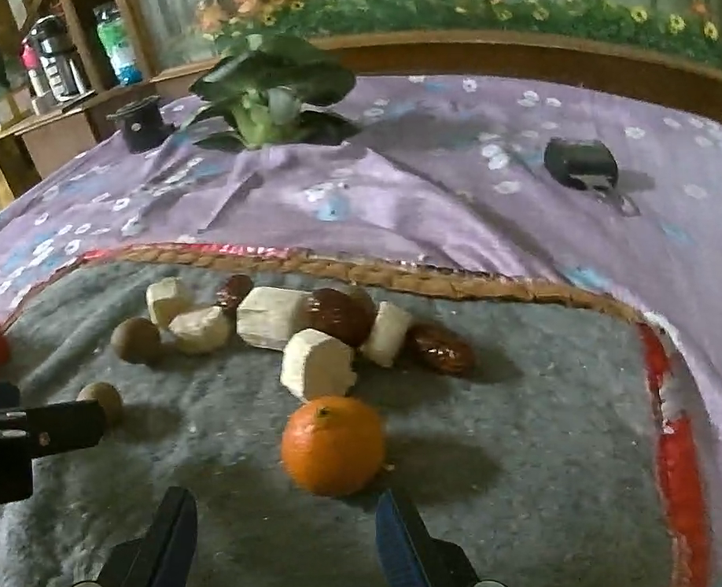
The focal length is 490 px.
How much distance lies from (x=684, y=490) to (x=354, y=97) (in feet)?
1.81

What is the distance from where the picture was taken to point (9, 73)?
5.269 feet

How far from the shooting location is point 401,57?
118.9 centimetres

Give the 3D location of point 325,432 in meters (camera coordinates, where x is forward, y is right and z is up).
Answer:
(0.145, -0.011, -0.043)

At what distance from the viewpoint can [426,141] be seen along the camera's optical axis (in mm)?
427

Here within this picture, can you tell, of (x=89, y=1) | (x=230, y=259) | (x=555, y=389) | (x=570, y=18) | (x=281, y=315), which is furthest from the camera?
(x=89, y=1)

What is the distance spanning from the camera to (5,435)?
0.319 feet

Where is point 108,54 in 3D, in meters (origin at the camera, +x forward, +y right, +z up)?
(1.334, -0.790, 0.848)

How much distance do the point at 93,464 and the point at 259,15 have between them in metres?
1.41

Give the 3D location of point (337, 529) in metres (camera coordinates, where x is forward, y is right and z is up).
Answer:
(0.147, -0.006, -0.078)

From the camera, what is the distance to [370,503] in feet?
0.51

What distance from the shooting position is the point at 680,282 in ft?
0.78

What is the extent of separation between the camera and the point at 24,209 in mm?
490

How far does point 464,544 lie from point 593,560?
0.146ft

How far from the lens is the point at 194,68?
1338 millimetres

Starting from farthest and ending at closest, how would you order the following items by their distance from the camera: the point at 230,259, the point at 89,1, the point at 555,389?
the point at 89,1
the point at 230,259
the point at 555,389

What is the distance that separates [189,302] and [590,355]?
0.626ft

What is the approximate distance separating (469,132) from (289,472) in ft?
1.24

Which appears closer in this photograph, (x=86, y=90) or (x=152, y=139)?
(x=152, y=139)

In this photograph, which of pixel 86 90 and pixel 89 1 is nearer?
pixel 89 1

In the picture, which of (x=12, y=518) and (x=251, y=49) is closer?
(x=12, y=518)

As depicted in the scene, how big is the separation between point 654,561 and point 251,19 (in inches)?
59.59

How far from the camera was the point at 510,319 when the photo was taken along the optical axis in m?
0.21
